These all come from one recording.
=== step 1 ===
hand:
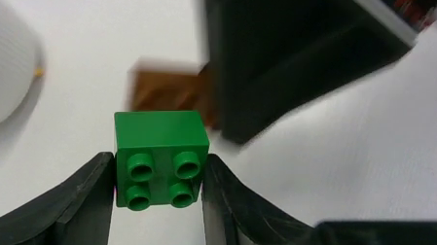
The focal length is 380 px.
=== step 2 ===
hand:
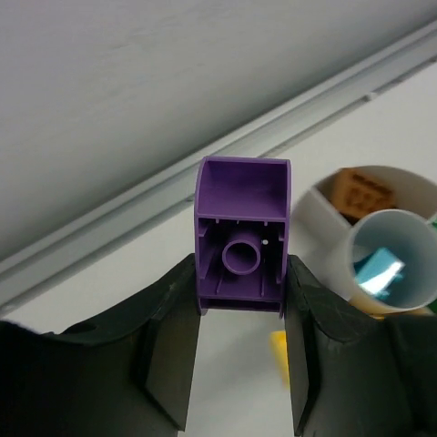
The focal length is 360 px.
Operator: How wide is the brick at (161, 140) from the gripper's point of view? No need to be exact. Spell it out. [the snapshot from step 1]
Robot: three centimetres
